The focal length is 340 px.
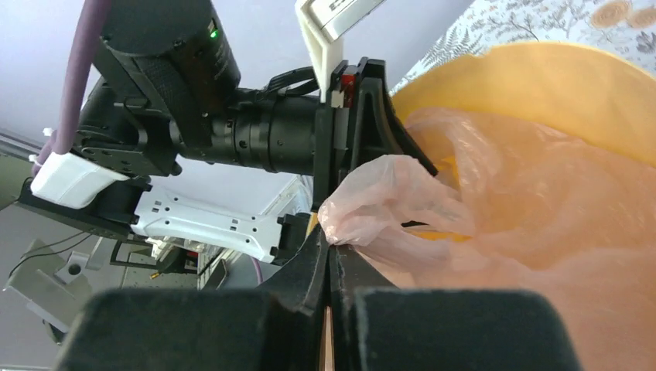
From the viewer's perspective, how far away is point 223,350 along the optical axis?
0.03m

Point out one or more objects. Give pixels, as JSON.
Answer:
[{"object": "bag", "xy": [379, 194]}]

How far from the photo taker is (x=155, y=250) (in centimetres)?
138.4

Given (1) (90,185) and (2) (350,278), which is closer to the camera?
(2) (350,278)

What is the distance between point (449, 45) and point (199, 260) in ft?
3.12

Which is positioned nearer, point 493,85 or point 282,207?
point 493,85

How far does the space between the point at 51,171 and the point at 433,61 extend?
60.0cm

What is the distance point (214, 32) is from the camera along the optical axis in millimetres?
171

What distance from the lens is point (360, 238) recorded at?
118 millimetres

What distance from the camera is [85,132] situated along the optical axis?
22.3 centimetres

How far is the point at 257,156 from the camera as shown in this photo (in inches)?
8.69

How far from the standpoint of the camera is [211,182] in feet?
2.58

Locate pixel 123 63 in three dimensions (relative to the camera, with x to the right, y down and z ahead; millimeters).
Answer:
(-104, -63, 166)

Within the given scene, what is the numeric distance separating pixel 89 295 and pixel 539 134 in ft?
3.06

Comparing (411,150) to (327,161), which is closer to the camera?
(327,161)

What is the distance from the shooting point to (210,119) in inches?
8.26

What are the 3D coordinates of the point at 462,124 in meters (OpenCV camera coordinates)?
(0.094, -0.047, 0.237)
